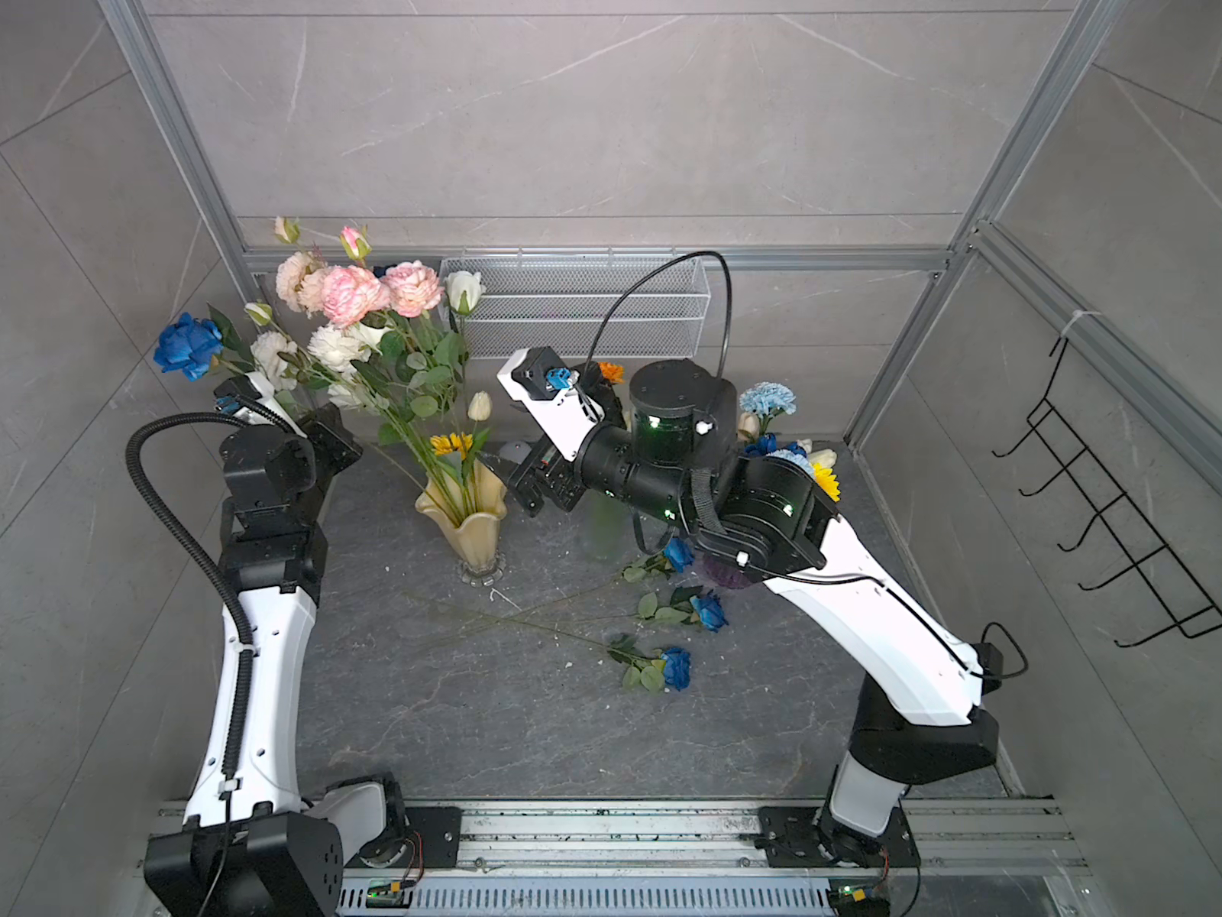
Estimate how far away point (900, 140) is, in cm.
81.5
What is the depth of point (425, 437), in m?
0.86
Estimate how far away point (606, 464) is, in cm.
44.7
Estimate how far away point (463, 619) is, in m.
0.96
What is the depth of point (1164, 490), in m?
0.65
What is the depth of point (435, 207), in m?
0.89
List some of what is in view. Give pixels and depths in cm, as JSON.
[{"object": "blue rose", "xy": [667, 667], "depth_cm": 86.3}, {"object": "black wire hook rack", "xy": [1193, 612], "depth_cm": 59.1}]
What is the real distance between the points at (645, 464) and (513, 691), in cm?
60.5
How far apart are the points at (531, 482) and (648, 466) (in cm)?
11.2
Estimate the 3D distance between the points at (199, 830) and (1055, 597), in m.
1.03
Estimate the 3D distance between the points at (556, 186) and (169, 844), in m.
0.89
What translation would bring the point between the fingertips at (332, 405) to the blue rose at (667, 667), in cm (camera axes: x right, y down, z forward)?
45.4, 38.3, 16.1
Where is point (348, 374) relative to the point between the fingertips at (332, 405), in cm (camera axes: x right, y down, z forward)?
0.0, -4.9, 5.3
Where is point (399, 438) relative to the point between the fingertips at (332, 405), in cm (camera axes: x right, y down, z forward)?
5.5, 3.2, 10.2
